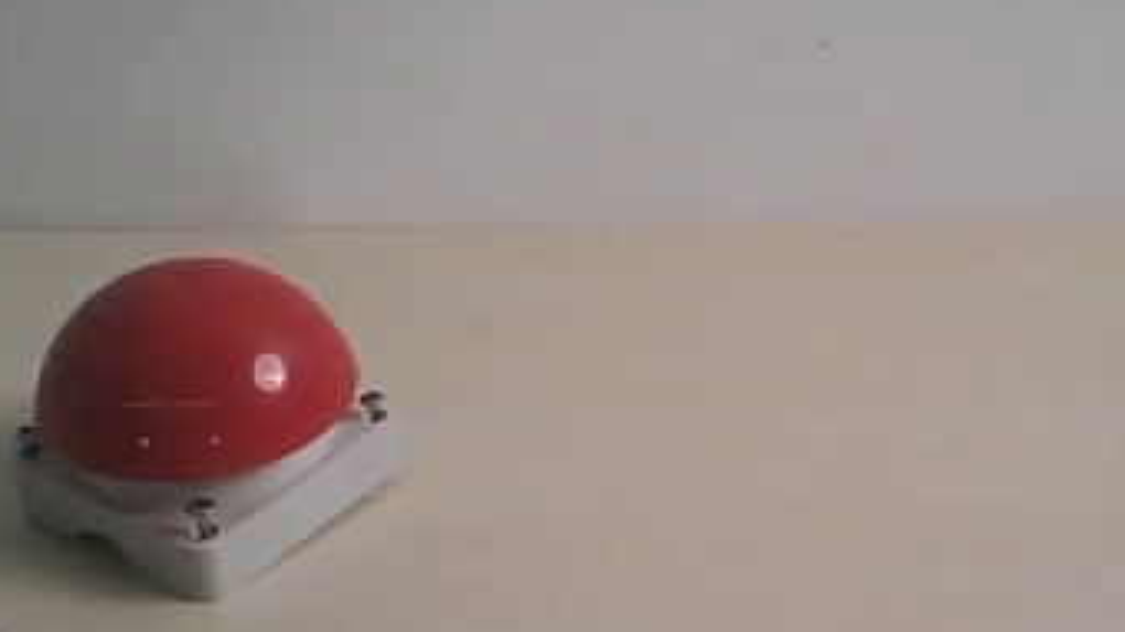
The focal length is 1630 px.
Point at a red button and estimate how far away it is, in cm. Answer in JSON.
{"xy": [193, 368], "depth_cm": 44.1}
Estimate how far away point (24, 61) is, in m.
0.64
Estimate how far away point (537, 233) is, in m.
0.68
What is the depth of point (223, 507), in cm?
45.4
